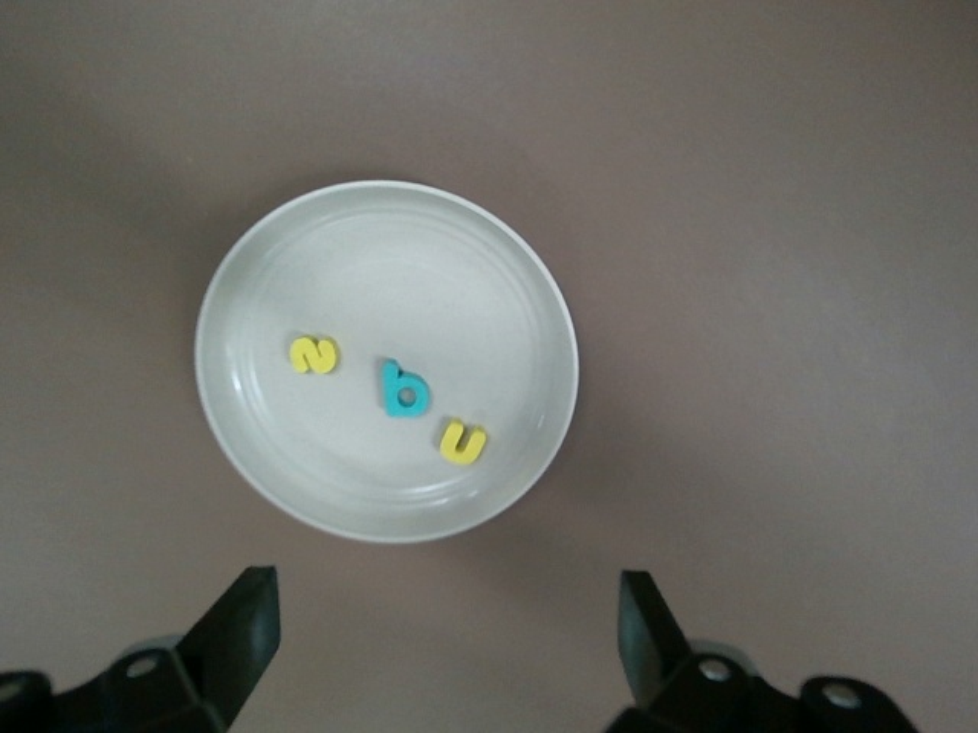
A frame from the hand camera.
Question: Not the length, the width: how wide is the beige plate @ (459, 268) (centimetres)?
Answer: 20 centimetres

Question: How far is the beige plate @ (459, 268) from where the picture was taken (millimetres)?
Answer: 310 millimetres

